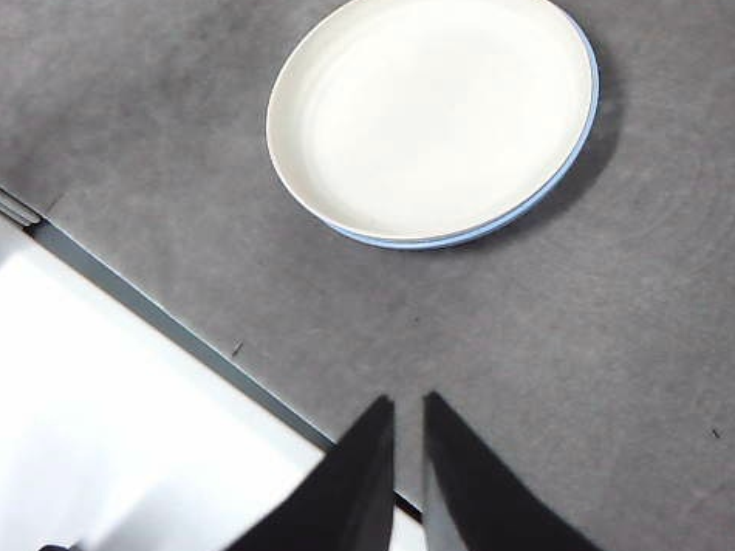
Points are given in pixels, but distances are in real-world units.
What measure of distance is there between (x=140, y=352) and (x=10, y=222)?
189 mm

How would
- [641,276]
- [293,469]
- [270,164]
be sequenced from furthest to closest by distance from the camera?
[270,164] → [293,469] → [641,276]

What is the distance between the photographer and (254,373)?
0.42m

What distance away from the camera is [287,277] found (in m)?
0.44

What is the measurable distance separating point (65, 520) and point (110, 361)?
0.10 metres

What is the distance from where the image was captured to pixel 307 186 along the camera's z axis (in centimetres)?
43.4

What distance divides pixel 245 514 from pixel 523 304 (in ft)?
0.61

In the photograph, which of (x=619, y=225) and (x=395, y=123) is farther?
(x=395, y=123)

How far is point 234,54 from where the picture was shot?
0.55 m

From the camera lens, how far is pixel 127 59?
0.59 m

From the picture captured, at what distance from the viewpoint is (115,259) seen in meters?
0.50

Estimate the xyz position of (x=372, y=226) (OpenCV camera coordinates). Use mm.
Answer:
(3, -29, 412)

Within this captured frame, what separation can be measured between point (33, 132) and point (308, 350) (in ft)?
1.11

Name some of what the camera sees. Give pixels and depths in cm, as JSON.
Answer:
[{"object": "white plate", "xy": [432, 106], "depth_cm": 44.7}]

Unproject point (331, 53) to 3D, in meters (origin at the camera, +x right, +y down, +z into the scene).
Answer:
(-0.024, -0.153, 0.478)

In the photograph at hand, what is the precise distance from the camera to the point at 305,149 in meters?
0.45

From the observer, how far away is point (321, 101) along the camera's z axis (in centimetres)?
47.2

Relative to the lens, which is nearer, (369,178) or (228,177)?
(369,178)
